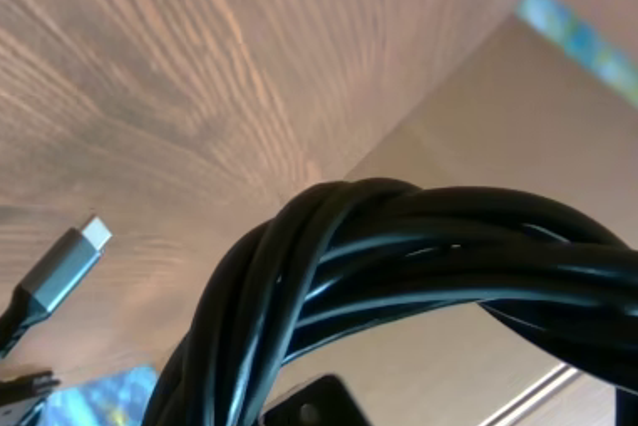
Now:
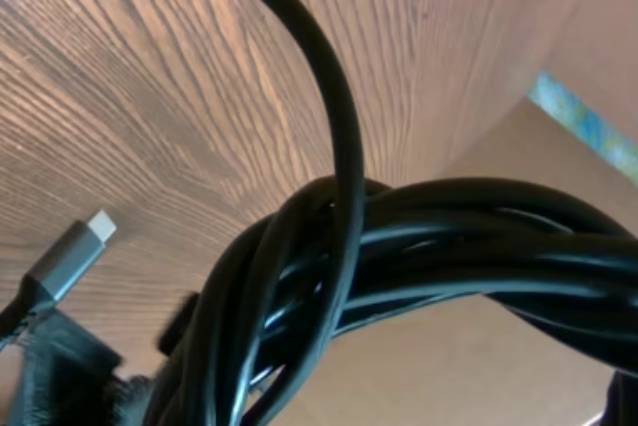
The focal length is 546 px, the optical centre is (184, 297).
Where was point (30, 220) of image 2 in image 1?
out of view
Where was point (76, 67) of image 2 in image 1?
out of view
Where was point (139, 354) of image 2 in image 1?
[109, 308]
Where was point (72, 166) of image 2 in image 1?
out of view
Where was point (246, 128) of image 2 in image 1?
[195, 43]
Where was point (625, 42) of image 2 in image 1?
out of view
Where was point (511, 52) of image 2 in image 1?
out of view
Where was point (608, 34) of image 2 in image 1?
out of view
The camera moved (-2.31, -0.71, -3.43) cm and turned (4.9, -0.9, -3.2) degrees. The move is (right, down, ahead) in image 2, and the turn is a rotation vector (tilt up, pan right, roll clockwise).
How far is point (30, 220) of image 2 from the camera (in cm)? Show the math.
Match in image 1: out of view, so can't triangulate
Depth by eye ≈ 29.5 cm
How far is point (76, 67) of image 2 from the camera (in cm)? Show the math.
Match in image 1: out of view, so can't triangulate
Depth by eye ≈ 23.1 cm
